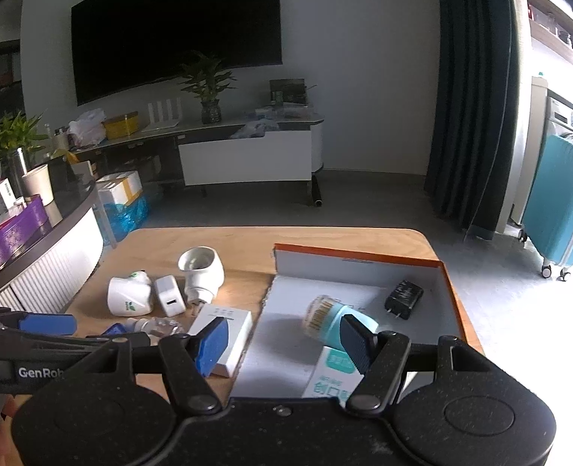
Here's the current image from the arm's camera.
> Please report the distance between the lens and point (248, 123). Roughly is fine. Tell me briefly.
Close to 120 cm.
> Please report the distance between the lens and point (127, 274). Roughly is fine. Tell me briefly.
Close to 40 cm.
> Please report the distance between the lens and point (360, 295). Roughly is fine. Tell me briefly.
Close to 34 cm.
